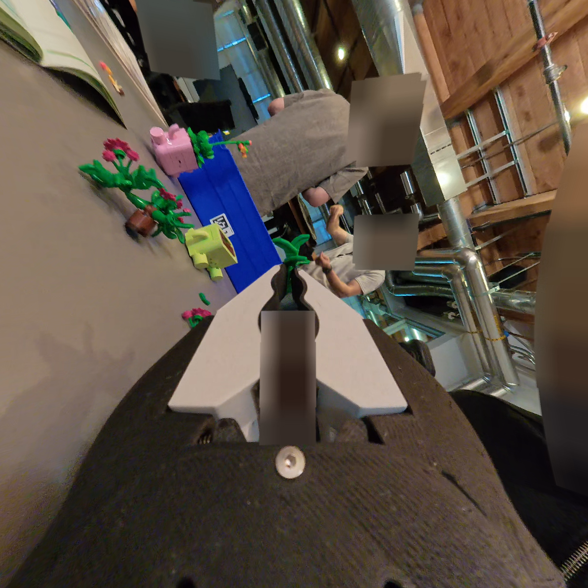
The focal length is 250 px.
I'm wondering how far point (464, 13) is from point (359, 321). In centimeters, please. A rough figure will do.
387 cm
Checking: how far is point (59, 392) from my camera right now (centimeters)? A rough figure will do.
8 cm
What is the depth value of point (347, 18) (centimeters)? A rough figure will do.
352 cm
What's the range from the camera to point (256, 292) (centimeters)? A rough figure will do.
11 cm
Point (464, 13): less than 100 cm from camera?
No
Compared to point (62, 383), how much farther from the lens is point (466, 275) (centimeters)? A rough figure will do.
239 cm
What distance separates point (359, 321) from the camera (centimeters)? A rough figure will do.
9 cm
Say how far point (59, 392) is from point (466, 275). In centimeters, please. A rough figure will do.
301 cm
